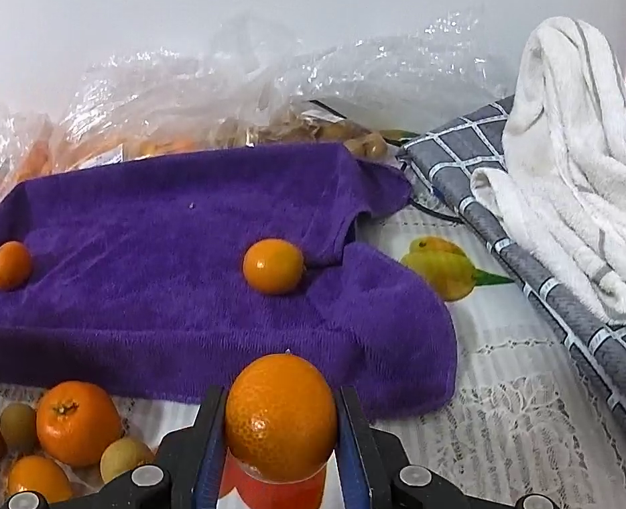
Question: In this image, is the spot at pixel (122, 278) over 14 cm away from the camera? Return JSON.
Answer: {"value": true}

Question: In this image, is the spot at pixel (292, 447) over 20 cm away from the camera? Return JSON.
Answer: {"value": false}

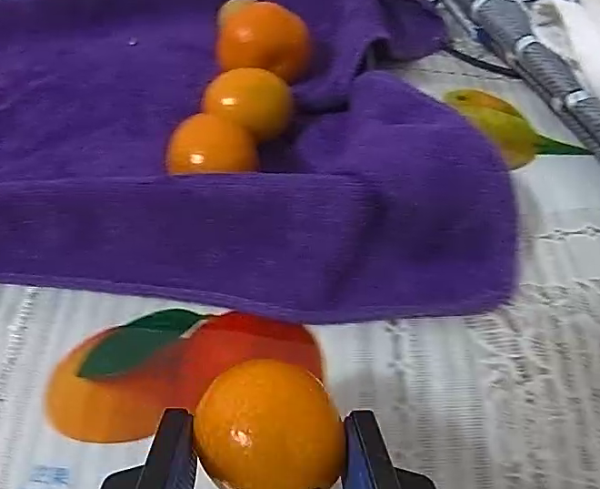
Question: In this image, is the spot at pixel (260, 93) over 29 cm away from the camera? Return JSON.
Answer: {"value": false}

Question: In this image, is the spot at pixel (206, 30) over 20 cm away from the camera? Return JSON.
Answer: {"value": true}

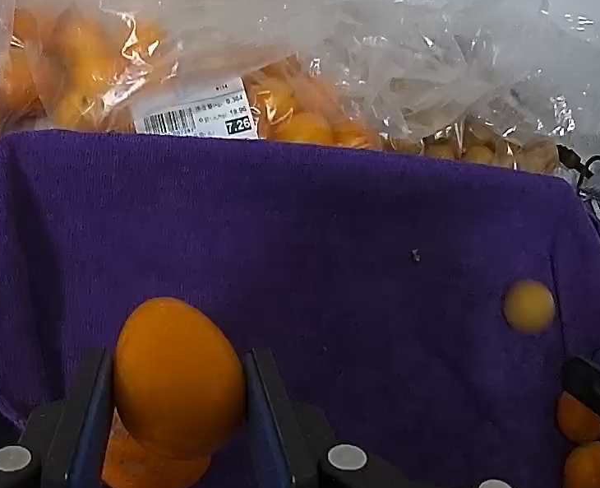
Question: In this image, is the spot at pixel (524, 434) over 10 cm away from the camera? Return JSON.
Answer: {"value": true}

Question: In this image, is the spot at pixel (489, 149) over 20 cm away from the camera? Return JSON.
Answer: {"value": true}

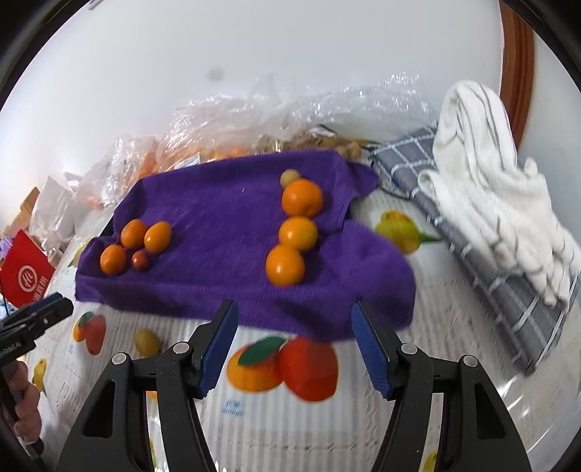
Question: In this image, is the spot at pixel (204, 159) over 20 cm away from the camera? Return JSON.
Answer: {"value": true}

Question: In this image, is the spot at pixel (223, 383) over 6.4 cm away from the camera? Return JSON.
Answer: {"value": true}

